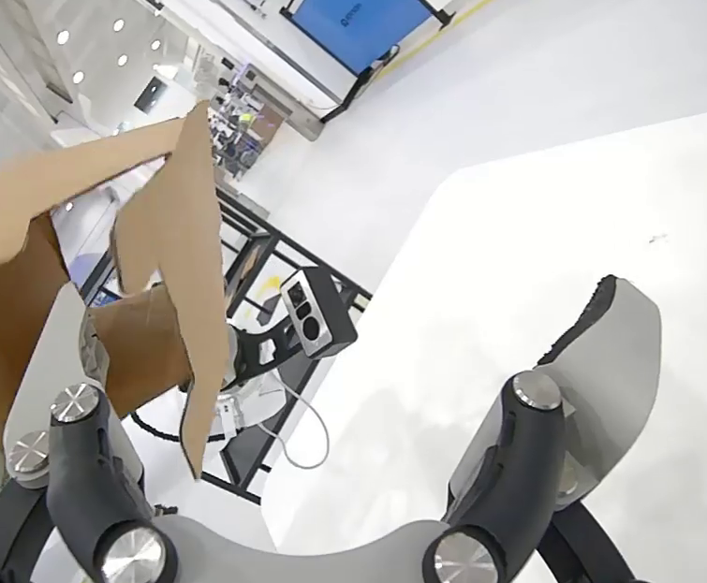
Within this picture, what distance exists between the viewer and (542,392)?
8.5 centimetres

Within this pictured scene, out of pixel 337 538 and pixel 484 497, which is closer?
pixel 484 497

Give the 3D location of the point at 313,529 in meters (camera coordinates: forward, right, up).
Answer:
(0.552, -0.053, -0.287)

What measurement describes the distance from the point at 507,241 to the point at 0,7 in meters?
5.64

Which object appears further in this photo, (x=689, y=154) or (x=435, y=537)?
(x=689, y=154)

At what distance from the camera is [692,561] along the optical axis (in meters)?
0.26

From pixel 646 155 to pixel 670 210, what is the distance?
7.9cm

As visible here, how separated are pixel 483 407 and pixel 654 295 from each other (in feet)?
0.59

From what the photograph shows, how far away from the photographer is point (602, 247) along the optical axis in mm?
428

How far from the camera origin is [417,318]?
61.5 cm

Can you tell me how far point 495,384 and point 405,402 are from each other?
0.13 m

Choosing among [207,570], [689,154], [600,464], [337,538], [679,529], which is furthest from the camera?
[337,538]

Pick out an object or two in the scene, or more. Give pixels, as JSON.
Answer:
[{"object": "floor", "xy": [682, 9]}]

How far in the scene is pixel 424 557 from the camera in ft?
0.21

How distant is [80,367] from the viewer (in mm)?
98

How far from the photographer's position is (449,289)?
591 millimetres

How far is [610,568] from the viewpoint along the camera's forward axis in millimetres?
81

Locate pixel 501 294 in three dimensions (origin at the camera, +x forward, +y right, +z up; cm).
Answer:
(50.8, 15.7, -0.7)
